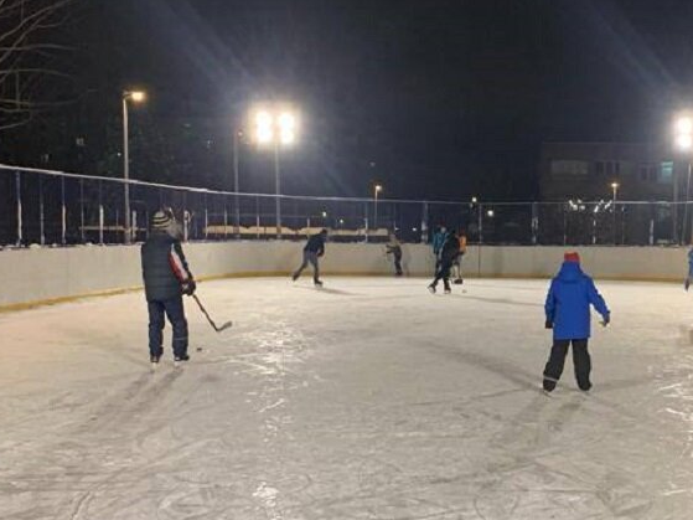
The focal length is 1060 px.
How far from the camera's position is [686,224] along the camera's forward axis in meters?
33.5

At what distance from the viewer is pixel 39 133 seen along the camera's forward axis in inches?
1869

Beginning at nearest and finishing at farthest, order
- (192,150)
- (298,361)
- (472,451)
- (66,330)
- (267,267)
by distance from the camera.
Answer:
(472,451), (298,361), (66,330), (267,267), (192,150)

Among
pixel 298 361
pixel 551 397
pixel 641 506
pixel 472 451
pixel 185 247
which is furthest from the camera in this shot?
pixel 185 247

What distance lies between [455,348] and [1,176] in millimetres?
10841

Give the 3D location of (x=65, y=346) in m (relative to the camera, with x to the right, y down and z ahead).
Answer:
(-3.60, 1.15, 14.34)

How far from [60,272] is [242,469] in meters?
16.7

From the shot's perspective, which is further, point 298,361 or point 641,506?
point 298,361

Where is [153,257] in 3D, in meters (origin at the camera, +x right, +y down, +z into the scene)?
(-2.04, -0.01, 11.81)

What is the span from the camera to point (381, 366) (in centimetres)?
1213

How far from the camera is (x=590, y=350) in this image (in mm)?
13577

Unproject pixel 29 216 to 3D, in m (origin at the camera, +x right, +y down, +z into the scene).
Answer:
(-6.12, -0.79, 22.02)

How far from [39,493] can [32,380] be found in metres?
4.99

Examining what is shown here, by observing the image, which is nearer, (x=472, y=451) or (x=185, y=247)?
(x=472, y=451)

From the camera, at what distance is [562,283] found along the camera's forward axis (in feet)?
32.4

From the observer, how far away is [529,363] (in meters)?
12.3

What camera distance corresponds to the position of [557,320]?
10032mm

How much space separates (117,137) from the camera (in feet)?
180

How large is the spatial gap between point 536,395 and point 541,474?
3359 millimetres

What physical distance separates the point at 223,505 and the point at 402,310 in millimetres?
14694

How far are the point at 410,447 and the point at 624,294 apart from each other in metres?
19.9

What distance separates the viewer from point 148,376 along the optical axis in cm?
1140

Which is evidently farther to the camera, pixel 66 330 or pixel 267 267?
pixel 267 267
